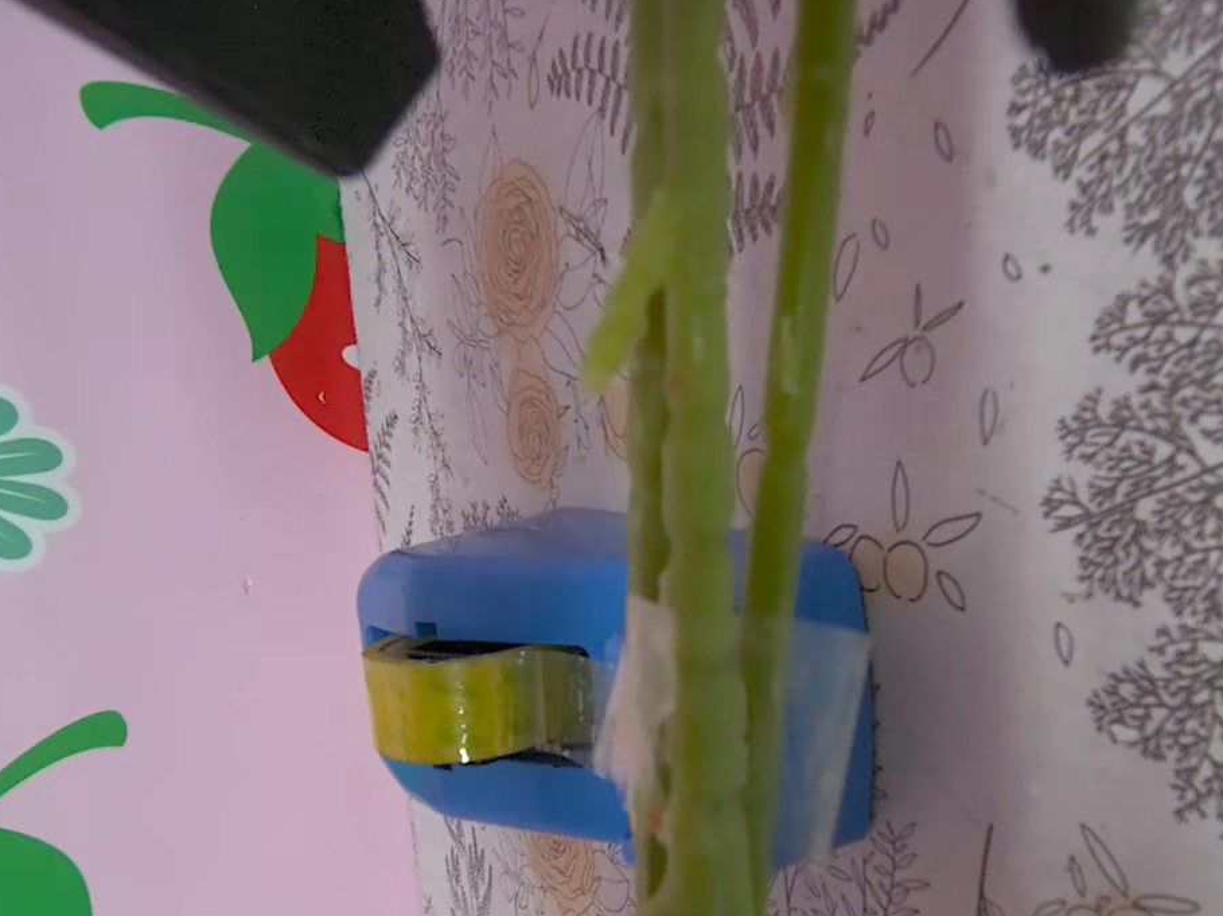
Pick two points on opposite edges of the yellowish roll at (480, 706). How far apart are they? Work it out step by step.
Real span ≈ 2.0 cm
Endpoints: (480, 646), (480, 761)
Span in the image = 761 - 646 = 115 px
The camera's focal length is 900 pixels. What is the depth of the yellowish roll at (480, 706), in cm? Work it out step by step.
Distance from the camera = focal length * real span / span in the image = 900 * 2.0 / 115 = 15.7 cm
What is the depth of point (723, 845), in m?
0.082
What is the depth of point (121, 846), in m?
0.297
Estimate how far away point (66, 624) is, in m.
0.286
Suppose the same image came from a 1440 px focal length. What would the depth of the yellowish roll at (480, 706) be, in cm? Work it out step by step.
Distance from the camera = focal length * real span / span in the image = 1440 * 2.0 / 115 = 25.0 cm
